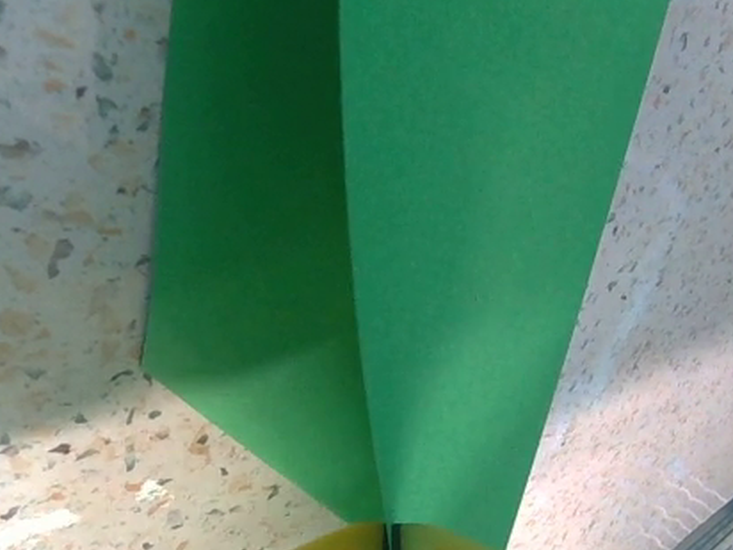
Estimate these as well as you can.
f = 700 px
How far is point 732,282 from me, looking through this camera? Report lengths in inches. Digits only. 10.3
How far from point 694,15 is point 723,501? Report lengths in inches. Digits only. 18.4
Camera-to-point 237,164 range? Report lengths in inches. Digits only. 3.1
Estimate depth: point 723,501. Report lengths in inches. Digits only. 20.0
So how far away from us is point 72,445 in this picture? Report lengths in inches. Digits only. 3.8
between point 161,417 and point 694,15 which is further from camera point 694,15
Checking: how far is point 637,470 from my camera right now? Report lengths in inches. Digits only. 11.8
